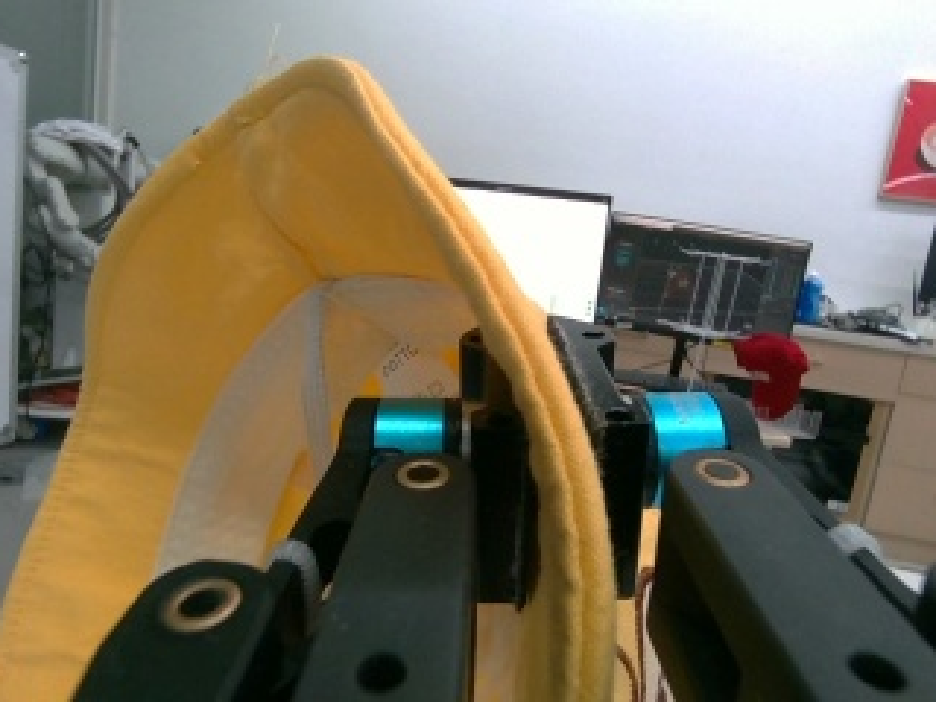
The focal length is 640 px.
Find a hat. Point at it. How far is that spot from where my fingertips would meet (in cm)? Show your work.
Where the fingertips would meet: pixel (515, 387), depth ≈ 11.2 cm
Hat: pixel (767, 352), depth ≈ 151.5 cm
Ahead = object depth - fingertip depth = 151.5 - 11.2 = 140.3 cm
Right of the fingertips ≈ 71.6 cm
Down from the fingertips ≈ -0.1 cm
Total distance = √(ahead² + right² + down²) = √(140.3² + 71.6² + (-0.1)²) = 157.5 cm
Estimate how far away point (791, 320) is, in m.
1.747
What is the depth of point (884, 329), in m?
2.530
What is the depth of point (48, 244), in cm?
243.7
